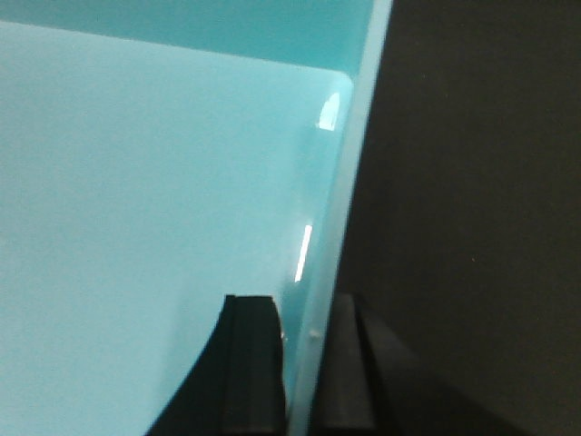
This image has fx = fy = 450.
**Question:** Distance from pixel (83, 276) to pixel (14, 231)? Use cm.
**Answer:** 3.8 cm.

**Question:** How far does pixel (488, 312) lie from the point of view of this shot? Use cm.
**Answer:** 40.4 cm.

**Question:** How far does the camera sit from pixel (556, 280)? Use cm.
**Answer:** 41.7 cm.

**Question:** How far from the camera would you say pixel (14, 231) is? Use cm.
**Answer:** 20.0 cm.

**Question:** i need the depth for pixel (173, 151)
Use cm.
**Answer:** 20.3 cm.

**Question:** Along the viewing direction, how far away is pixel (83, 276)? Use cm.
**Answer:** 19.6 cm.

